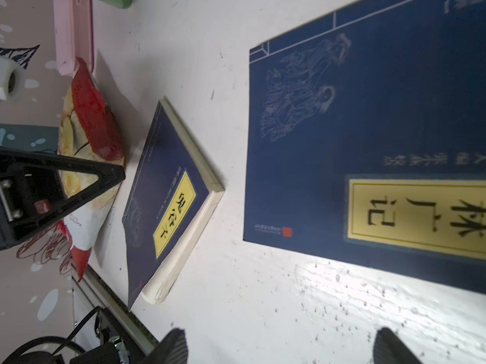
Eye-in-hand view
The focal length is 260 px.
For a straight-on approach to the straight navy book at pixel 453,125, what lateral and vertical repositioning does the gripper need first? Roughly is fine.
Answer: 0.07 m right / 0.06 m up
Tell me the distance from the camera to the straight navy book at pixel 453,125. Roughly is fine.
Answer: 0.11 m
